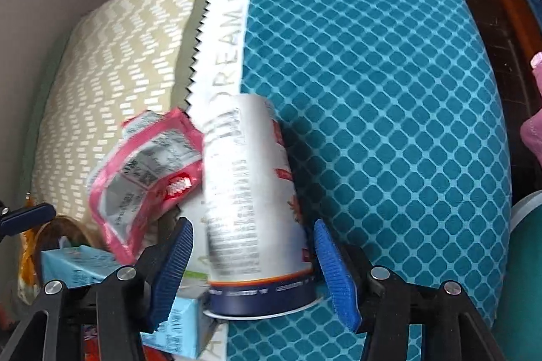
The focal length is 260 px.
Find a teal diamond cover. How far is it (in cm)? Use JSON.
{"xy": [363, 96], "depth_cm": 14.7}
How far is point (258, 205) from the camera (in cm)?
11.1
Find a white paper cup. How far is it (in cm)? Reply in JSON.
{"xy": [253, 207], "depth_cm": 11.1}
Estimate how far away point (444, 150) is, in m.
0.123
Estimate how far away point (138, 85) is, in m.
0.220
